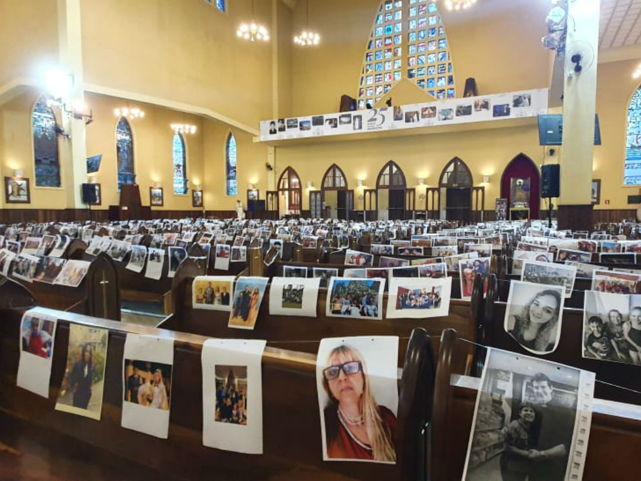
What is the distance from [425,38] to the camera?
56.1 feet

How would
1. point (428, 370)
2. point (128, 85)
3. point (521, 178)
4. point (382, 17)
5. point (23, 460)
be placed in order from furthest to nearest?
1. point (382, 17)
2. point (521, 178)
3. point (128, 85)
4. point (23, 460)
5. point (428, 370)

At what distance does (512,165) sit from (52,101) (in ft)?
49.5

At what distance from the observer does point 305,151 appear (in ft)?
60.1

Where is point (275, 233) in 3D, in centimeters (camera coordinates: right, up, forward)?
(-62, 10, 546)

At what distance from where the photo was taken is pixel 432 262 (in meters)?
2.31

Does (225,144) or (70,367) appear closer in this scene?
(70,367)

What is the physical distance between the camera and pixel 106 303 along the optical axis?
83.0 inches

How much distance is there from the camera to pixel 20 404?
4.66ft

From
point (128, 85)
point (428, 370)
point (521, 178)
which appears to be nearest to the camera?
point (428, 370)

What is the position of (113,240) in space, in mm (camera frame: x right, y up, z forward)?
(-1753, -2, 3362)

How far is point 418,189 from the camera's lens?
53.8ft

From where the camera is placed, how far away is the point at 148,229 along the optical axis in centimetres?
598

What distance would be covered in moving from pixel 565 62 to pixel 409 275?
21.6ft

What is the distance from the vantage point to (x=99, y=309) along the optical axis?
6.82 ft

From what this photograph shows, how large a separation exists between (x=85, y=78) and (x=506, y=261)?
40.9 ft

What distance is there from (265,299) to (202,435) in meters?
0.67

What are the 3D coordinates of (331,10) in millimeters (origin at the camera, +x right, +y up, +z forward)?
(527, 10883, 18539)

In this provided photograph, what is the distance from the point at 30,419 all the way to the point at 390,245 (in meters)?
2.52

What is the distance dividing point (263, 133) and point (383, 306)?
54.4 ft

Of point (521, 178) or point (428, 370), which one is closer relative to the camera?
point (428, 370)

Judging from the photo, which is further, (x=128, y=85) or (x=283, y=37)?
(x=283, y=37)

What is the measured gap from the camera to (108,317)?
212 centimetres
